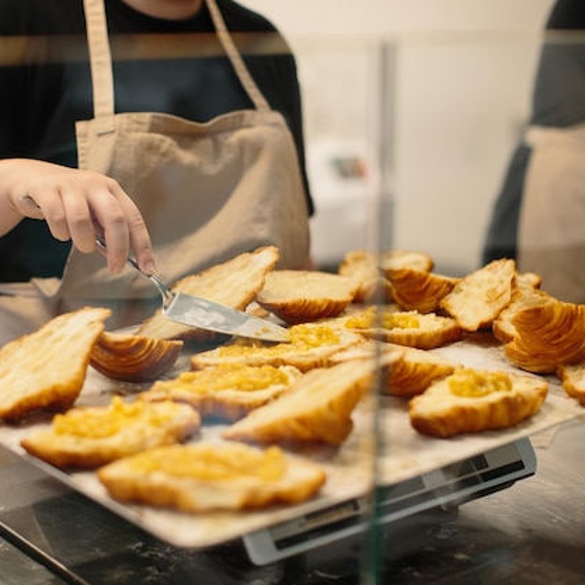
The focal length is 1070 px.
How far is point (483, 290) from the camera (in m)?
1.247
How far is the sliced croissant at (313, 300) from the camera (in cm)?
115.3
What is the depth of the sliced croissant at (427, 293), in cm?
123.1
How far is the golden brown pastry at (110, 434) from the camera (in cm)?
86.9
